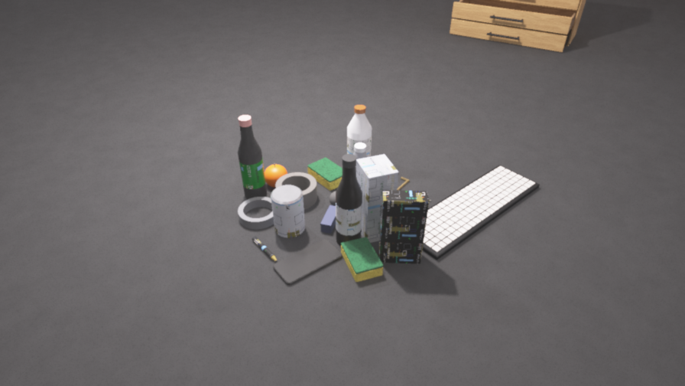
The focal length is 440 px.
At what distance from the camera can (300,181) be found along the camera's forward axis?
1210 mm

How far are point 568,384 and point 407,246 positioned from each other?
0.384 metres

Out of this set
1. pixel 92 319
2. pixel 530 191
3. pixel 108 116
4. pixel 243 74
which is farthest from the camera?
pixel 243 74

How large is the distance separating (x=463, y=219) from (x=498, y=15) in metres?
1.478

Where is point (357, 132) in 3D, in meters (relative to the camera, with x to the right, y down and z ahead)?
(0.040, -0.161, 1.190)

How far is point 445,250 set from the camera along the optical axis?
1015 mm

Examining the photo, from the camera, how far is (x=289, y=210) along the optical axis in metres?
1.015

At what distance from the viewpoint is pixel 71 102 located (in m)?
1.684

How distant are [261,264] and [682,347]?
84.4cm

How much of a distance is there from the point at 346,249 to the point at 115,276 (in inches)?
20.04

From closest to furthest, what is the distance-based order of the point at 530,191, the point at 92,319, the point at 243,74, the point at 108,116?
the point at 92,319 → the point at 530,191 → the point at 108,116 → the point at 243,74

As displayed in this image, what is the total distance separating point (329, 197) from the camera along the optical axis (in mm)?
1150

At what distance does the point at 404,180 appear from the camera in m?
1.259

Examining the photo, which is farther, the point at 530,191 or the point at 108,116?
the point at 108,116

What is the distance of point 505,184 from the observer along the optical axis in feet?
3.995

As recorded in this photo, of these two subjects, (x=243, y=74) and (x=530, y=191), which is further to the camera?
(x=243, y=74)

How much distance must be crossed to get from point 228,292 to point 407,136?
2.631ft

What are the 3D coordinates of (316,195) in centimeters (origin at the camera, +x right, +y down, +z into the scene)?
(-7.0, 0.7, 117.6)

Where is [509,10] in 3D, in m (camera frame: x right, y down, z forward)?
(0.797, -0.870, 2.117)

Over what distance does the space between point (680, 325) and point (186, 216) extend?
1.110 meters

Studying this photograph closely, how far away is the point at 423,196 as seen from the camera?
0.909 metres

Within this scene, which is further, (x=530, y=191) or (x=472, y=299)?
(x=530, y=191)

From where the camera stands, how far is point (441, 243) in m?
1.027
